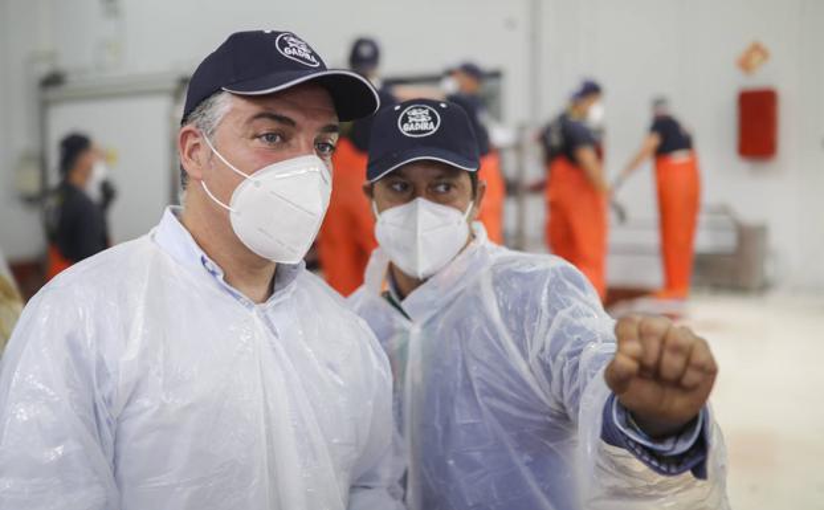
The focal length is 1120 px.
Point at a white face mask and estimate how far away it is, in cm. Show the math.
Position in the image: (278, 207)
Endpoints: (236, 233), (329, 175)
Size in pixels = √((329 - 236)² + (233 - 175)²) = 110 px
Real size ≈ 14.8 cm
Distance = focal length × real size / size in pixels = 1120 × 14.8 / 110 = 150.7 cm
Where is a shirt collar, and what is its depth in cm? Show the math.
Position in the image: (202, 260)
Endpoints: (153, 231), (288, 289)
Size in pixels = √((288 - 153)² + (289 - 231)²) = 147 px
Real size ≈ 19.6 cm
Distance = focal length × real size / size in pixels = 1120 × 19.6 / 147 = 149.3 cm
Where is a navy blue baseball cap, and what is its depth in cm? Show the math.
Position in the image: (276, 73)
Endpoints: (200, 62), (374, 88)
Size in pixels = √((374 - 200)² + (88 - 62)²) = 176 px
Real size ≈ 23.2 cm
Distance = focal length × real size / size in pixels = 1120 × 23.2 / 176 = 147.6 cm
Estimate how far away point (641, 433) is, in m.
1.297
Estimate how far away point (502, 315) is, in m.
1.701
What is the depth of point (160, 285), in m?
1.448
